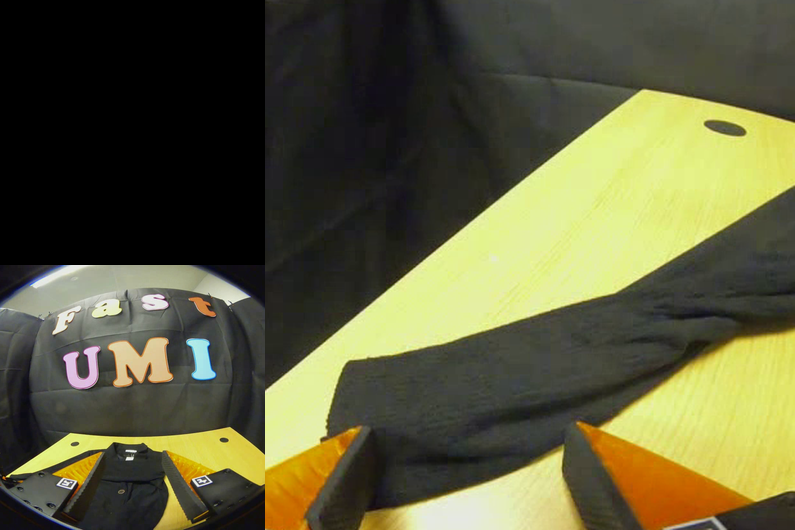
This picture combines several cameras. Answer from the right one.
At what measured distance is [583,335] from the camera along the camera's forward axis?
16.1 cm

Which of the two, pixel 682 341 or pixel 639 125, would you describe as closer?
pixel 682 341

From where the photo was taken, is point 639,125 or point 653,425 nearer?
point 653,425

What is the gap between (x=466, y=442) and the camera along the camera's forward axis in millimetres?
123

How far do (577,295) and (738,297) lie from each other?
0.080 metres

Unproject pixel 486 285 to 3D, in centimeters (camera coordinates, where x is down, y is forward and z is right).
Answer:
(1.0, 18.6, -2.0)

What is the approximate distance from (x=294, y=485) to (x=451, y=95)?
750 mm

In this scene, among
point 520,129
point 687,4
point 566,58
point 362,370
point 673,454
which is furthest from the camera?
point 520,129

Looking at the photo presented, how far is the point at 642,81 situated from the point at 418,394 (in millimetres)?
623

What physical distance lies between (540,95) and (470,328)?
61.1cm

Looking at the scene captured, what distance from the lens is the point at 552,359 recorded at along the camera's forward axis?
0.151 meters

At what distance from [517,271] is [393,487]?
122mm

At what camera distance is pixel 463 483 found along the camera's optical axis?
11.3 cm

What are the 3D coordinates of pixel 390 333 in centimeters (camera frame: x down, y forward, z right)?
(3.3, 15.9, -5.7)

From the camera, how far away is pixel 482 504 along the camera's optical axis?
108 mm

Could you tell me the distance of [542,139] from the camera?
70.5cm

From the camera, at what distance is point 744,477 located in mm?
112

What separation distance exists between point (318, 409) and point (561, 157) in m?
0.262

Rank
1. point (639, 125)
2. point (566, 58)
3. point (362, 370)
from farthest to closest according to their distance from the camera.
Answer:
point (566, 58) → point (639, 125) → point (362, 370)

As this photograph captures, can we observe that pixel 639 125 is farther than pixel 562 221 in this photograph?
Yes

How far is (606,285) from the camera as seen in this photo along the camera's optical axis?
19.0cm

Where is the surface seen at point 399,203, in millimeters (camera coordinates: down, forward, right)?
(-111, 612, -204)

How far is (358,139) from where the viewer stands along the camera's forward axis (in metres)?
0.496
